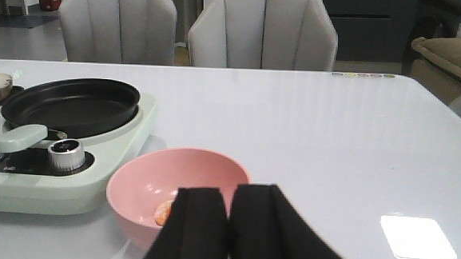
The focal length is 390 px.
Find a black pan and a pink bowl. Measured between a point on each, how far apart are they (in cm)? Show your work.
Black pan: at (78, 107), depth ~ 53.9 cm
Pink bowl: at (147, 181), depth ~ 40.6 cm
Difference in the image plane ~ 14.0 cm
Depth difference = 53.9 - 40.6 = 13.3 cm
Straight-line distance = sqrt(difference in the image plane**2 + depth difference**2) = sqrt(14.0**2 + 13.3**2) = 19.3 cm
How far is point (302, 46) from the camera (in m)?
1.27
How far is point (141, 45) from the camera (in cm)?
178.6
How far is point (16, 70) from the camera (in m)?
0.87
